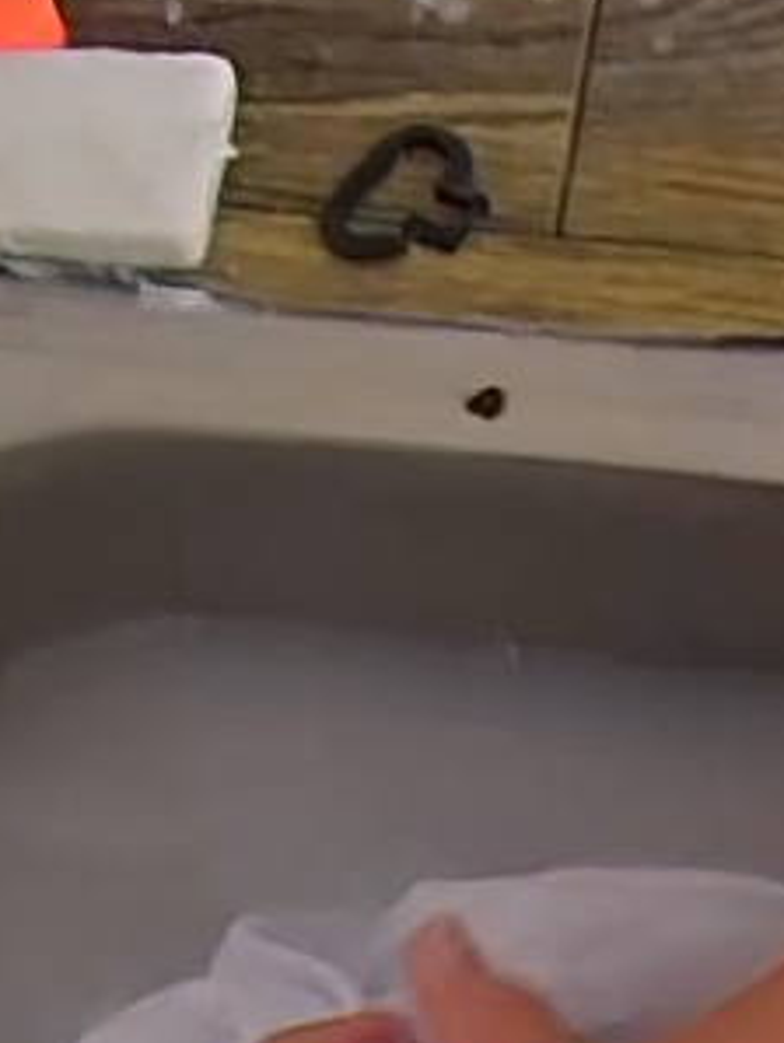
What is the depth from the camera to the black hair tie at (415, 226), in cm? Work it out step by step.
Opposite edges: (318, 213), (490, 213)
True size parallel to the image plane: about 4.0 cm
Size in the image = 490 - 318 = 172 px
Focal length: about 1980 px
Distance from the camera = focal length * true size / size in the image = 1980 * 4.0 / 172 = 46.0 cm
